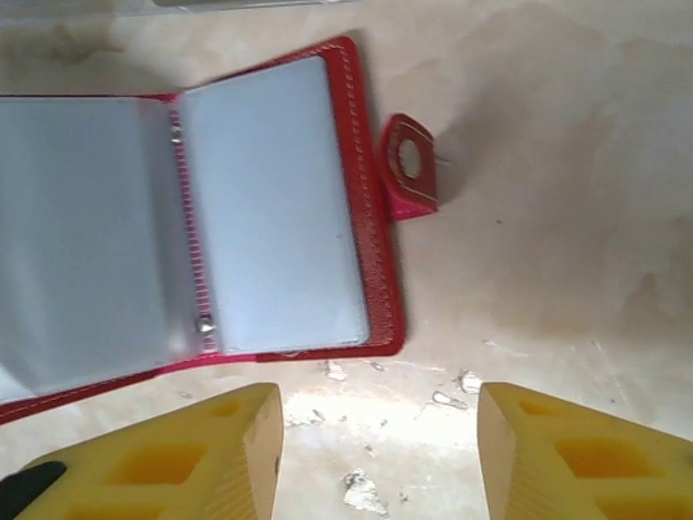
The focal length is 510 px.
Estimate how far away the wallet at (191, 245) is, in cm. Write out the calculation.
Actual size ~ 10.2 cm
Endpoints: (167, 95), (210, 364)
Apparent size = sqrt((210 - 167)**2 + (364 - 95)**2) = 272 px
Depth = focal length * actual size / apparent size = 510 * 10.2 / 272 = 19.1 cm
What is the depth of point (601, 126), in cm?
14.1
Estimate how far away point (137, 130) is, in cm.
17.7
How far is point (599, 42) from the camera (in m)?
0.141
